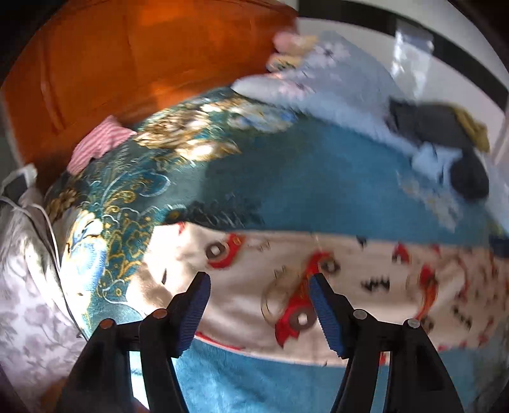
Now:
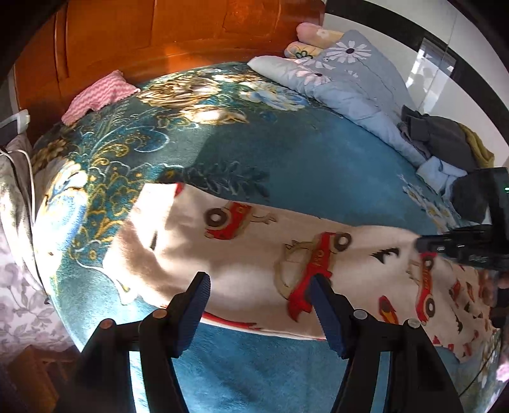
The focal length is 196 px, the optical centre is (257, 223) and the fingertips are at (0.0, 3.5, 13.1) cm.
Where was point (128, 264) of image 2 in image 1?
[144, 297]
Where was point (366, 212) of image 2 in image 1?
[359, 220]
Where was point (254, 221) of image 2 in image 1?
[248, 249]
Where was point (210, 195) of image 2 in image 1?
[210, 230]
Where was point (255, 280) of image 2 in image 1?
[248, 306]
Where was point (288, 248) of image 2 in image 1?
[278, 274]
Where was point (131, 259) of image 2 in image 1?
[147, 293]
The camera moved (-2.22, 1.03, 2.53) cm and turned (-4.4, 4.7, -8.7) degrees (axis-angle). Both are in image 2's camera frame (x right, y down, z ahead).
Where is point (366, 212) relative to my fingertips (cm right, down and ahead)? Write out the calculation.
Match in image 1: (359, 220)
Lens distortion: too large to triangulate
Depth ≈ 23.3 cm
Right of the camera ≈ 14.6 cm
Down from the camera ≈ -1.5 cm
Offset = (right, down, depth) - fingertips = (14.6, -1.5, 23.3) - (0.0, 3.5, 13.1) = (14.6, -5.0, 10.2) cm
If I closed now, would that point be between the fingertips? no
